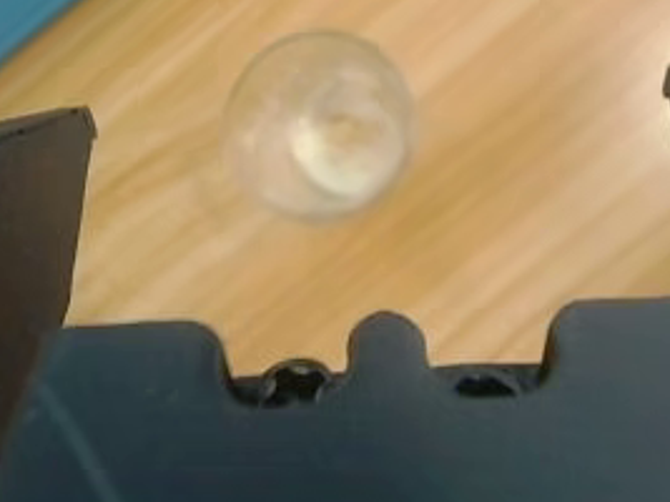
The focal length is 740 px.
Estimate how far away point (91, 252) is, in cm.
36.4
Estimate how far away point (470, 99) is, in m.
0.352
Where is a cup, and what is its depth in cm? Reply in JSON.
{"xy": [319, 126], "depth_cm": 35.7}
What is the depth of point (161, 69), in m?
0.365
